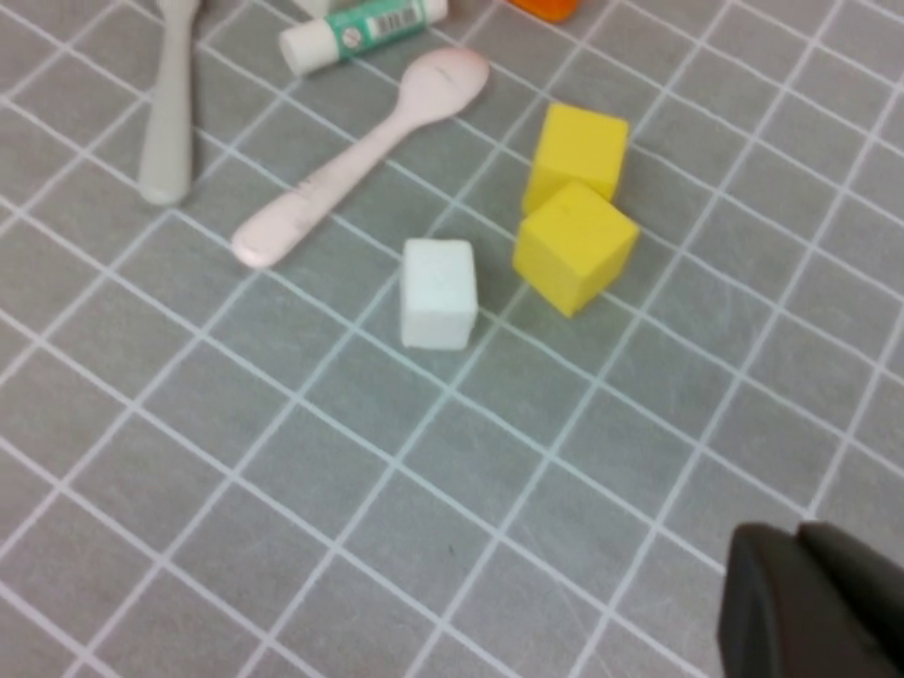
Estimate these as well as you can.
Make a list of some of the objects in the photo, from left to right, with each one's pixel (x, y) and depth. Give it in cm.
1. glue stick: [311, 45], 40.3 cm
2. white block: [438, 278], 33.7 cm
3. yellow block: [569, 249], 34.9 cm
4. yellow block: [588, 147], 37.2 cm

